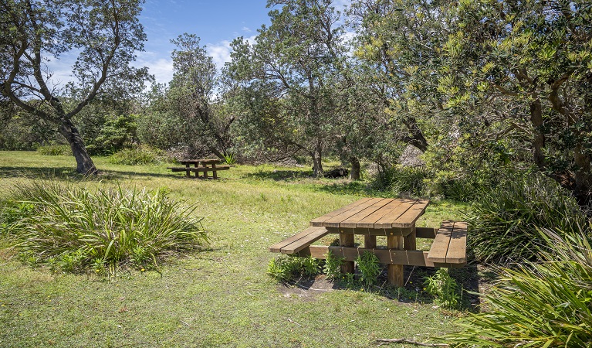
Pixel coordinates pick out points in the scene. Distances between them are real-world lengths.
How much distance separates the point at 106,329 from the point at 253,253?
8.62 ft

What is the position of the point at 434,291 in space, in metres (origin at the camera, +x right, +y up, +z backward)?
(1.43, -1.20, -4.25)

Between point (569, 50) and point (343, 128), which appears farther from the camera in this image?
point (343, 128)

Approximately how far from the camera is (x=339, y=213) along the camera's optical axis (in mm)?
5012

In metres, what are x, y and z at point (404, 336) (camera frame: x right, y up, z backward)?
(0.92, -1.39, -3.52)

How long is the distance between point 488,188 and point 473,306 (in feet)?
14.5

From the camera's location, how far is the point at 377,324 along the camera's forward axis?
373 cm

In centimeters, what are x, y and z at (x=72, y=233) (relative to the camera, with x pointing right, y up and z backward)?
(-283, -76, -523)

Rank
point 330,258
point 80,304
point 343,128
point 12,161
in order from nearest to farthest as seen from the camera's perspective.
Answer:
point 80,304
point 330,258
point 343,128
point 12,161

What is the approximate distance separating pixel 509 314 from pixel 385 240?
410cm

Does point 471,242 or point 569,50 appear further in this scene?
point 471,242

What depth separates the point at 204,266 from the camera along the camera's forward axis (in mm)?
5250

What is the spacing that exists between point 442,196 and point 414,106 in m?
6.49

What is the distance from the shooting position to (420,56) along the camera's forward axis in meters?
5.84

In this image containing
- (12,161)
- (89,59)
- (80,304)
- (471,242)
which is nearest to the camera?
(80,304)

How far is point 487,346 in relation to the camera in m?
2.89

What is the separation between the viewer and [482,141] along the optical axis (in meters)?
5.71

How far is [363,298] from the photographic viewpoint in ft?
14.1

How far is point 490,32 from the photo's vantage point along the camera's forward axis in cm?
524

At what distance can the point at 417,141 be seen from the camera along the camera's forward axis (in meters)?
11.6

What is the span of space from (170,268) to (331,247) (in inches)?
79.4

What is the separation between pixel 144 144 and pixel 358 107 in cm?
1609

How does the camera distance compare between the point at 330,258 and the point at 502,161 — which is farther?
the point at 502,161
